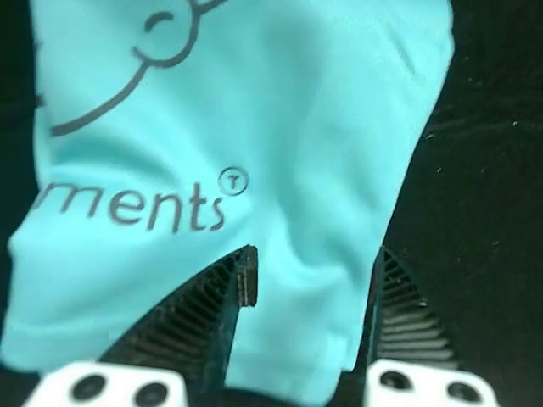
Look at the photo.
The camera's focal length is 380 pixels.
Input: Please tell me the depth of the spot at pixel (x=62, y=391) as seen from the camera. Report lengths in millimeters. Digits only.
Output: 72
Input: Does the spot at pixel (x=499, y=292) appear closer to the camera than the spot at pixel (x=488, y=77) in this picture?
Output: No
Input: Tell me how far it is between the spot at pixel (x=499, y=292) and the spot at pixel (x=405, y=206). Report lengths in millimeters. Digits only.
Output: 73
